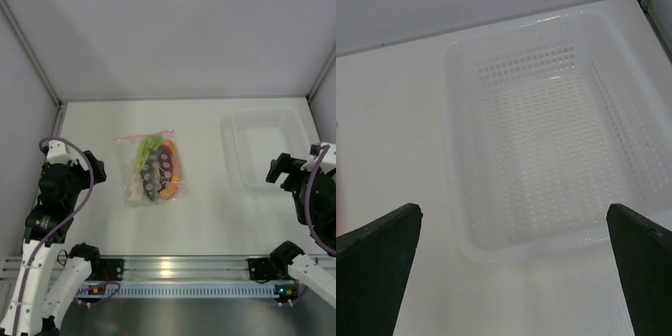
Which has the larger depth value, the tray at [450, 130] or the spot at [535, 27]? spot at [535, 27]
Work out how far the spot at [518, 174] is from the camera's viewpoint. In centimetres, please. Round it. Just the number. 48
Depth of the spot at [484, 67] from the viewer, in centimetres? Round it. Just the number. 53
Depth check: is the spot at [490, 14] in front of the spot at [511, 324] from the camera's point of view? Nope
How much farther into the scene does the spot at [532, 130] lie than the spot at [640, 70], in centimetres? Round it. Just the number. 11
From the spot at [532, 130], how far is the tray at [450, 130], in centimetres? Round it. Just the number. 15
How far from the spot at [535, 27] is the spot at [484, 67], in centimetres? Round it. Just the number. 10
